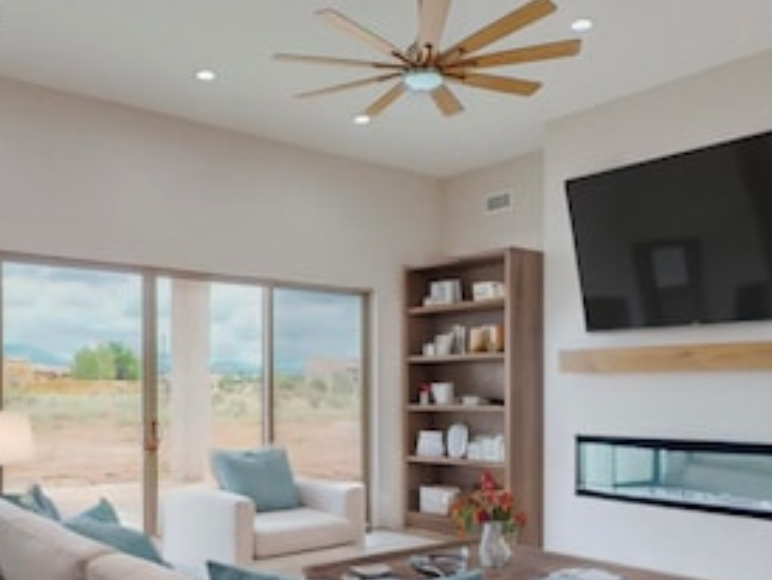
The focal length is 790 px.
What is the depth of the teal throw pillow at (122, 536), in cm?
241.2
